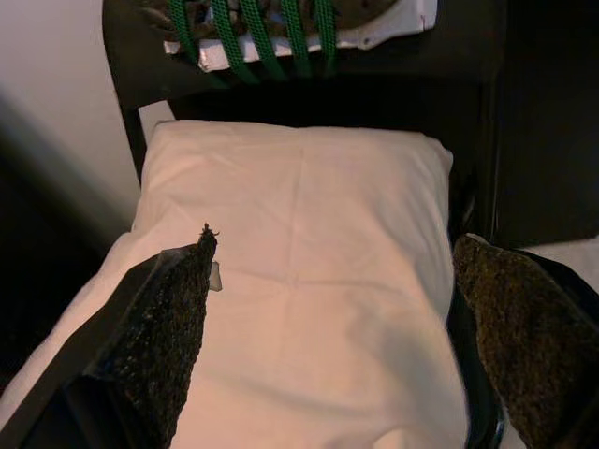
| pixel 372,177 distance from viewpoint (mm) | 346 |
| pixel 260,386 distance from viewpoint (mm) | 225 |
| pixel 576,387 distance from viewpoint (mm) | 64 |
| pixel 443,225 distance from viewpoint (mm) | 347 |
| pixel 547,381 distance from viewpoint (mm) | 71 |
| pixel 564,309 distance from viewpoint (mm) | 67 |
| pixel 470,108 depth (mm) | 395 |
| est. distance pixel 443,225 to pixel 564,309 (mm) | 293 |
